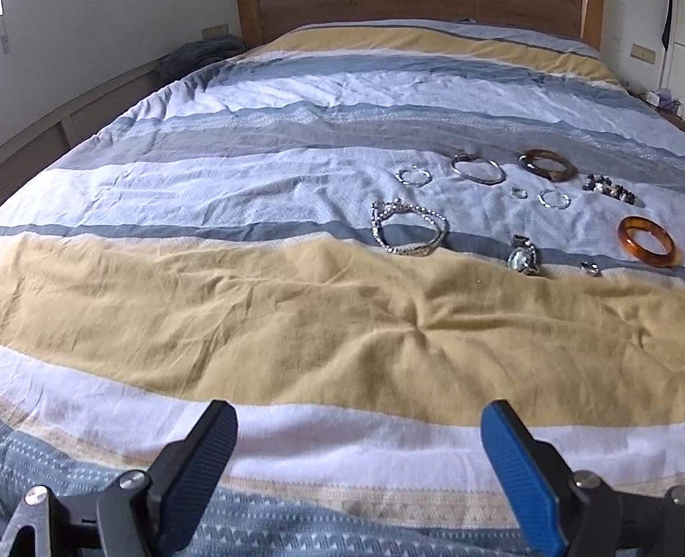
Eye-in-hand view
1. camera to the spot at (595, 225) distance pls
0.33m
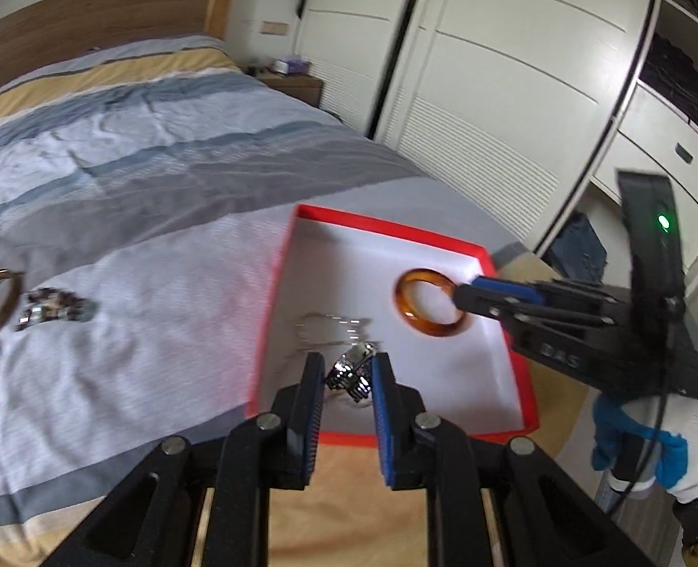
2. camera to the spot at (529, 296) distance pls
0.19m
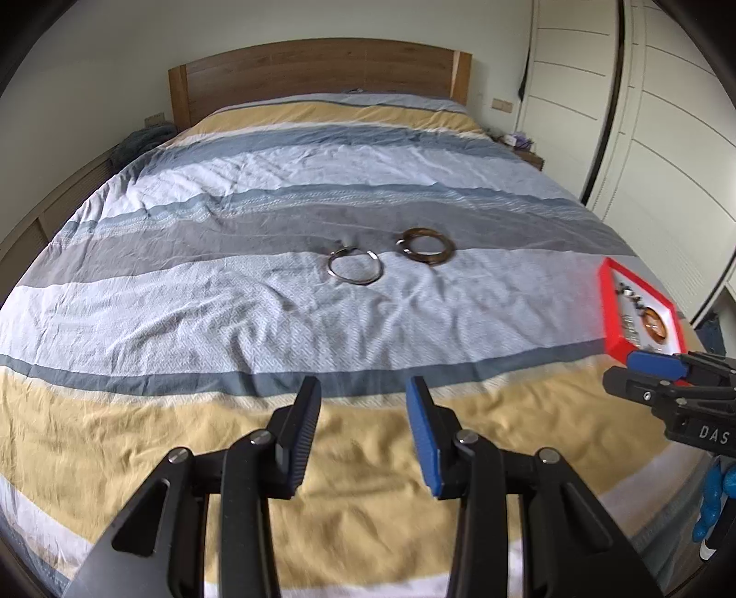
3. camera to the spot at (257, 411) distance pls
0.21m
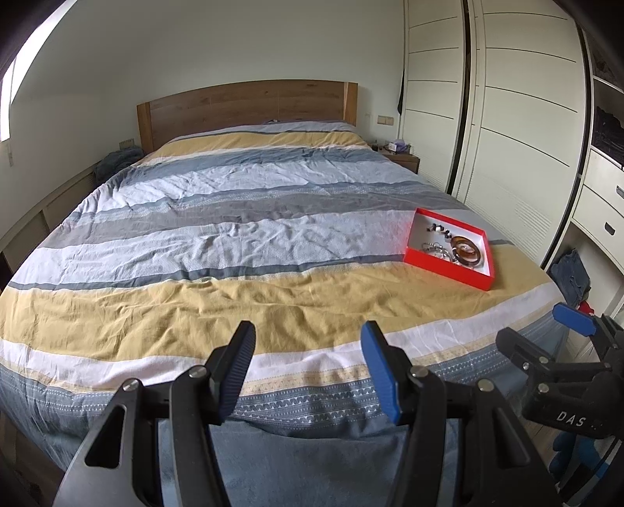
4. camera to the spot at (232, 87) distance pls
1.42m
